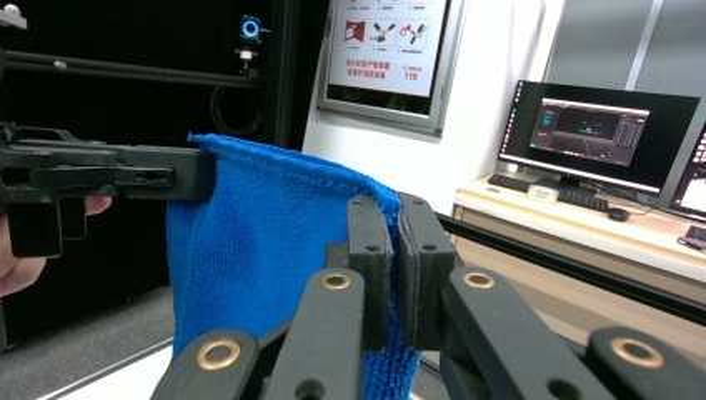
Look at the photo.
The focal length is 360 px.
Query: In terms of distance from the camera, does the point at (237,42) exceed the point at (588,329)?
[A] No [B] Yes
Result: B
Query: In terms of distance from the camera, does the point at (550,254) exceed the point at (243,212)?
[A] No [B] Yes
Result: B
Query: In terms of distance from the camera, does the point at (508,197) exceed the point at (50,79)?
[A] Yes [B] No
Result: A
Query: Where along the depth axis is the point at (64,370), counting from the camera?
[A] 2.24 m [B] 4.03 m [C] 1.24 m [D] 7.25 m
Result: C
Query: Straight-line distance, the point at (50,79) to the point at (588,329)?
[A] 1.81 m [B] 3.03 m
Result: A
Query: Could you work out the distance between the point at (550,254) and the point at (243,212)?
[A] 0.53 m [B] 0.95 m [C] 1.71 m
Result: B
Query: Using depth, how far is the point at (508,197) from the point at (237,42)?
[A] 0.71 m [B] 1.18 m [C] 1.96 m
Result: B
